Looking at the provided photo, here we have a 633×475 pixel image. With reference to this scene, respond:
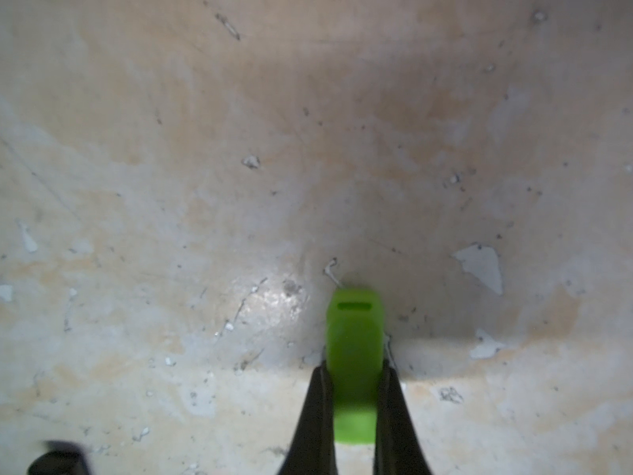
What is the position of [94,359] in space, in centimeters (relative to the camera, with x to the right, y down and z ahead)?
(-8.1, 4.2, 10.9)

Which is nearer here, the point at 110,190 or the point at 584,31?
the point at 584,31

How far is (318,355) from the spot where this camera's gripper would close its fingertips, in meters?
0.015

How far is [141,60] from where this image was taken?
0.073 m

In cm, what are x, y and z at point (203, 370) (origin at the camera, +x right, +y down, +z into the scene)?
(-4.1, 4.6, 10.5)

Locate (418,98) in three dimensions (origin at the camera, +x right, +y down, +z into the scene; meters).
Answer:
(0.027, -0.034, 0.067)

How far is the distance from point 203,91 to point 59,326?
94 millimetres

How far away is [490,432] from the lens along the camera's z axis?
9.8 centimetres

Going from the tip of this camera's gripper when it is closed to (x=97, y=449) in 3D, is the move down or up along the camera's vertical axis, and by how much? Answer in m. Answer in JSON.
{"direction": "down", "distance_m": 0.034}

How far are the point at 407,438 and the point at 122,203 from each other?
0.100m

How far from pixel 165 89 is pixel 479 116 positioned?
0.274ft

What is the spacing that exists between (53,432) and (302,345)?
0.375 ft

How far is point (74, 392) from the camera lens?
115 mm

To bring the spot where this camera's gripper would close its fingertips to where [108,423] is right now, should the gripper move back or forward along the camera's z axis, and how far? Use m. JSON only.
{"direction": "forward", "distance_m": 0.024}

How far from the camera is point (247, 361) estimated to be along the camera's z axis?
101mm

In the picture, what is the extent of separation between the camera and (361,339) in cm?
7.8

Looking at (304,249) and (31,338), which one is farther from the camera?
(31,338)

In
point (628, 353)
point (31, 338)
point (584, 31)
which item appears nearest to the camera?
point (584, 31)

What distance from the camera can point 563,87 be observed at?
61 mm

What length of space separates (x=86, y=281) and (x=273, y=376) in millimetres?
69

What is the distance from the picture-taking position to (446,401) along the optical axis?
9.6cm

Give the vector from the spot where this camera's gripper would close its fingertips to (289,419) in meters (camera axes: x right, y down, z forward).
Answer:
(-0.022, 0.017, 0.013)

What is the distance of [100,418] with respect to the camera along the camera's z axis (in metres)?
0.119

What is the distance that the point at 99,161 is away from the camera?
0.273 ft

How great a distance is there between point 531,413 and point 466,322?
0.159 feet

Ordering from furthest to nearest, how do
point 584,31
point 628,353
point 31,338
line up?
point 31,338 > point 628,353 > point 584,31

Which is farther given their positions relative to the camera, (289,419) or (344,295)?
(289,419)
